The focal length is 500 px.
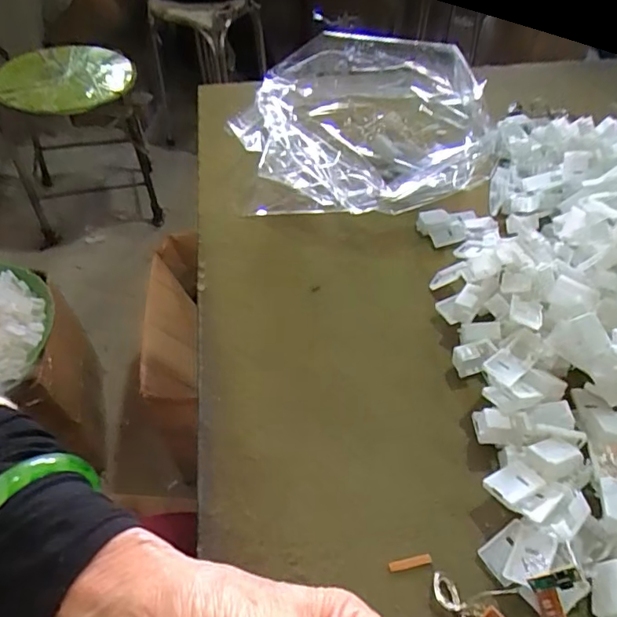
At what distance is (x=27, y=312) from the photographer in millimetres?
898

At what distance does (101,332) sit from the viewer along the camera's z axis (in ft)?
4.370

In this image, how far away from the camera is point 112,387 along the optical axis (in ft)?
3.943

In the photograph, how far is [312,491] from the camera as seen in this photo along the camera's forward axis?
28.2cm

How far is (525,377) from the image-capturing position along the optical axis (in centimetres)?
30.0

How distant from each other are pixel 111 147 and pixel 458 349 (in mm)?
1612

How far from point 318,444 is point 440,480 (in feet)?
0.237

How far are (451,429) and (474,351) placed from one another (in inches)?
2.12

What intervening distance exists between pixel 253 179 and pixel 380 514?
0.300m

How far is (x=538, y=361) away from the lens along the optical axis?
1.048 feet

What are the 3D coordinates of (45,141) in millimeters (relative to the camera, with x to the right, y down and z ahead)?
(-931, -589, 1782)

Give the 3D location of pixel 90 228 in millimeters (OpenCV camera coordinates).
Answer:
(-697, -255, 1615)

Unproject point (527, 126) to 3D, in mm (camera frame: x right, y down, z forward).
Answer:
(233, -194, 539)

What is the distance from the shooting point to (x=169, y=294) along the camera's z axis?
1014 millimetres

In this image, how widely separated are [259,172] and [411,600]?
0.339 metres

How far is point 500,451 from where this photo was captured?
294mm

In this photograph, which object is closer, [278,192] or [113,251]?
[278,192]

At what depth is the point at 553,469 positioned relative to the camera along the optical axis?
26.4 cm

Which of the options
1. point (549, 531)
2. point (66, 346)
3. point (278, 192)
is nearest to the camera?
point (549, 531)

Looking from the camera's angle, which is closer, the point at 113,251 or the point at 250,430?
the point at 250,430

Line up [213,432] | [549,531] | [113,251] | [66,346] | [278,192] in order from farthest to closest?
1. [113,251]
2. [66,346]
3. [278,192]
4. [213,432]
5. [549,531]

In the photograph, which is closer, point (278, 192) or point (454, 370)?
point (454, 370)

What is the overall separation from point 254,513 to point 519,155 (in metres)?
0.408
